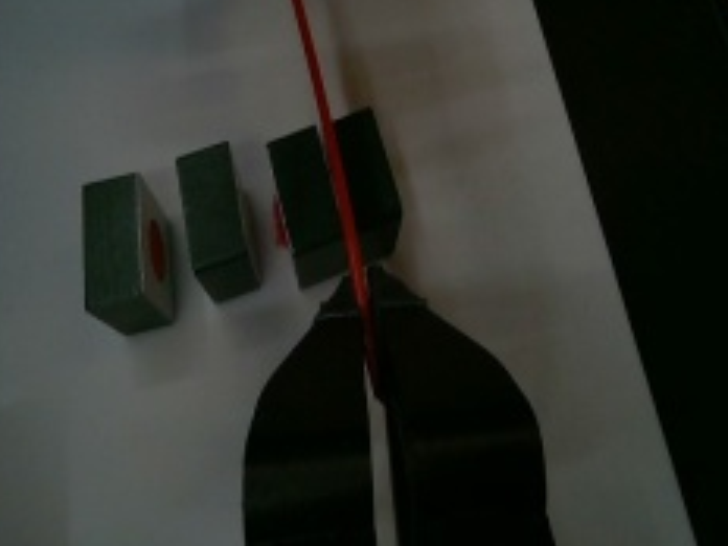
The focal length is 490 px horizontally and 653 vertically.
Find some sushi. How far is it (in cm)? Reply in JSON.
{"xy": [230, 221], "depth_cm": 17.2}
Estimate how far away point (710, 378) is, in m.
0.201
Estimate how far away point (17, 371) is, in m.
0.193
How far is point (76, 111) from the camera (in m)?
0.222
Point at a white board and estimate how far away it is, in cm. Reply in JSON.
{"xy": [142, 70], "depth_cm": 22.8}
